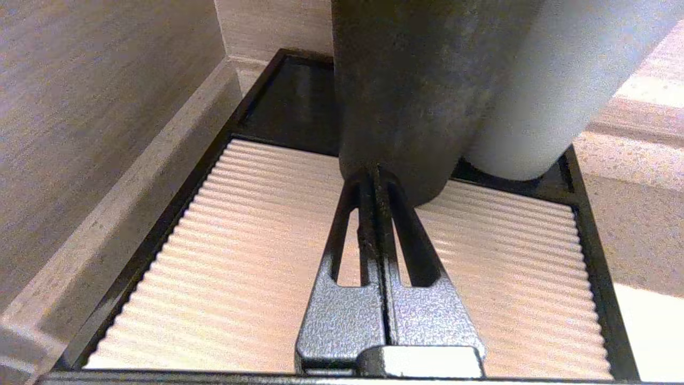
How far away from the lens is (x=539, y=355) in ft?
0.48

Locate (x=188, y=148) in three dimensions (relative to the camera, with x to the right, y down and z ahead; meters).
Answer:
(-0.112, -0.036, 0.255)

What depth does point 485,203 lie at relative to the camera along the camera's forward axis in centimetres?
18.9

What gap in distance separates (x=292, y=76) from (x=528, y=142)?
168mm

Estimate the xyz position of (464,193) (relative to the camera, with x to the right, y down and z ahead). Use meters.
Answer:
(0.067, -0.003, 0.194)

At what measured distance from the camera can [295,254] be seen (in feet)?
0.55

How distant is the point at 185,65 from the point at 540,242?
0.26 m

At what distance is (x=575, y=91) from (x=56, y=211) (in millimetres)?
256

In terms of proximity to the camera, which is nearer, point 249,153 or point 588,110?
point 588,110

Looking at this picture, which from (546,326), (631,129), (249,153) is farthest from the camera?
(631,129)

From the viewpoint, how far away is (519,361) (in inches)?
5.72

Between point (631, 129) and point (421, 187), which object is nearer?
point (421, 187)

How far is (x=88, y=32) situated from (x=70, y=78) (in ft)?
0.09

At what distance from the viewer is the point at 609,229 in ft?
0.88

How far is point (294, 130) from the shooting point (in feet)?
0.72

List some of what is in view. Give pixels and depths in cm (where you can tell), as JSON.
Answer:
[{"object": "dark cup", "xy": [406, 96]}, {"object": "white cup", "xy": [556, 80], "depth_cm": 14.8}]

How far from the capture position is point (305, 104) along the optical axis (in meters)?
0.24

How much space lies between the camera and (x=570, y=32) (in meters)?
0.13
